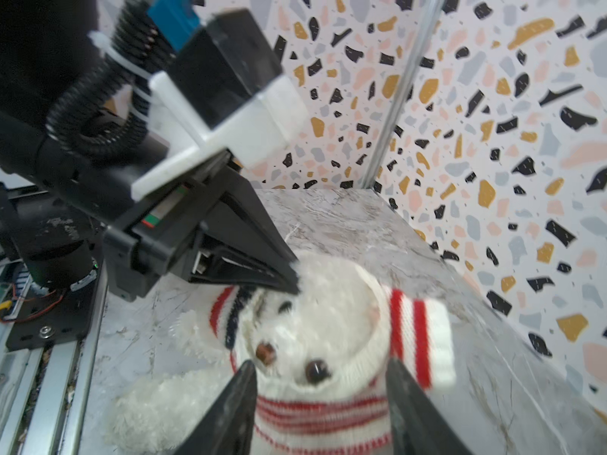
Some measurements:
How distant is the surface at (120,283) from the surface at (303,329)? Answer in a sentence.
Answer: The vector from the surface at (303,329) to the surface at (120,283) has a length of 10.0cm.
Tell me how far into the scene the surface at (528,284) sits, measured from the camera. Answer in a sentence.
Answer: In this image, the depth of the surface at (528,284) is roughly 51.8cm.
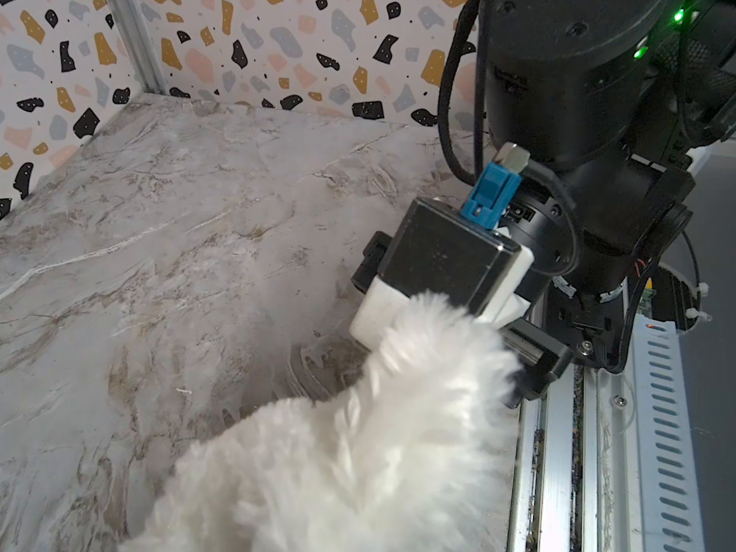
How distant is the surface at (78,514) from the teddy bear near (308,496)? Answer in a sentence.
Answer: The vector from the teddy bear near (308,496) to the surface at (78,514) has a length of 38.2cm.
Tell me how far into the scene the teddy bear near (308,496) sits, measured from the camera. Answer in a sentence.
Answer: In this image, the depth of the teddy bear near (308,496) is roughly 7.4cm.
